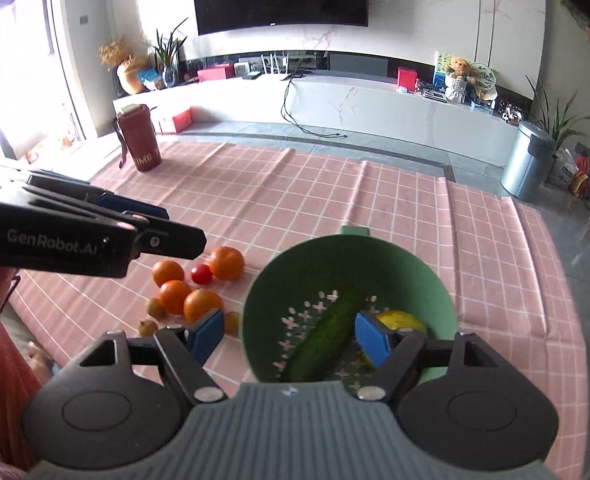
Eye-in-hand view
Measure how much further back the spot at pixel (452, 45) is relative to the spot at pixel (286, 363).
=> 0.887 m
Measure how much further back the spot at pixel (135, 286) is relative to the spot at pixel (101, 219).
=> 0.267 m
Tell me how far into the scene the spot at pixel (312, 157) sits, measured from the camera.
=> 0.573 m
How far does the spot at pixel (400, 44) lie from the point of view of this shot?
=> 1.270 m
